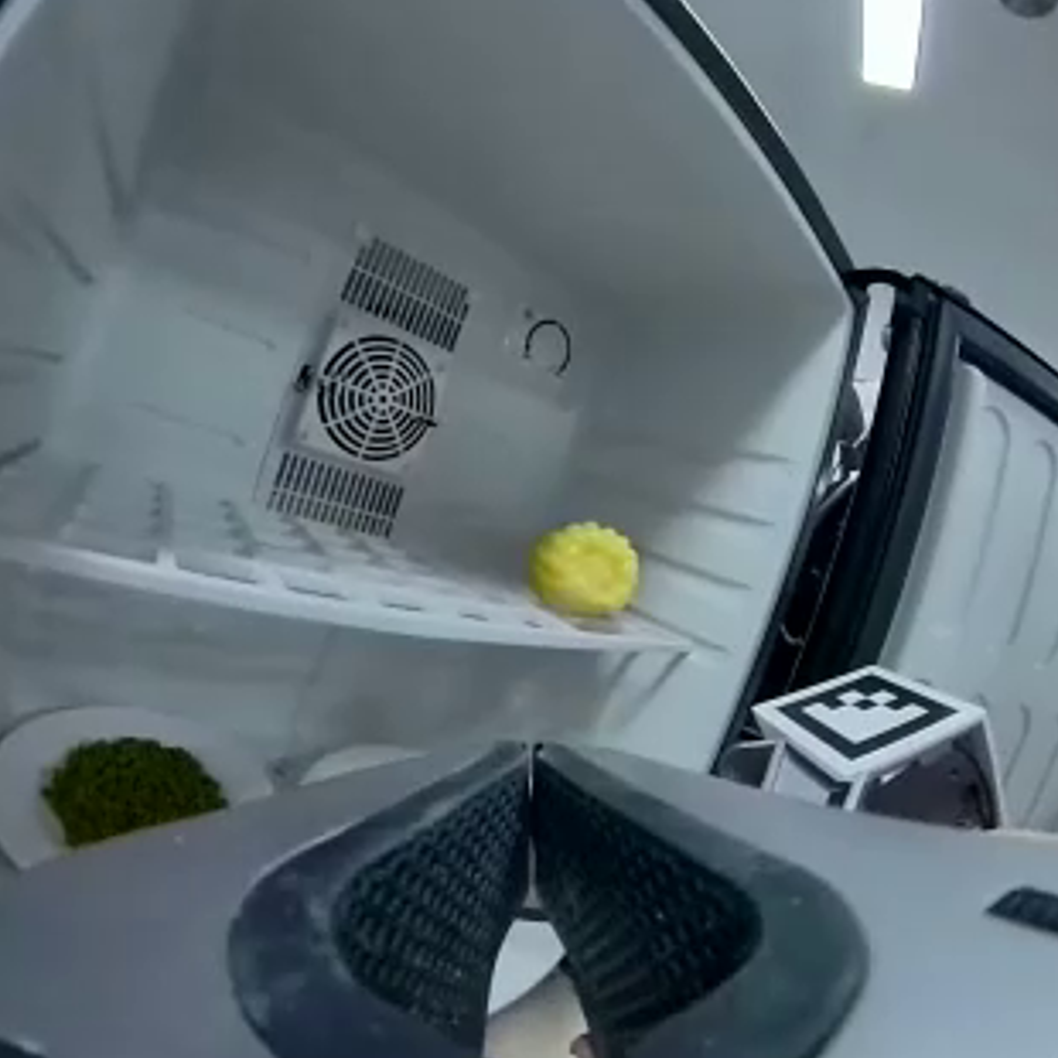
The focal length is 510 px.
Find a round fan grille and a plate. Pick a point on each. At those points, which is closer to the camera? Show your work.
Round fan grille: pixel (373, 387), depth ≈ 31.7 cm
Plate: pixel (223, 755), depth ≈ 26.7 cm
Depths: 26.7 < 31.7
Answer: plate
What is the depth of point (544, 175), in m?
0.258
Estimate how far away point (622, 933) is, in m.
0.072
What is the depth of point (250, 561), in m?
0.177
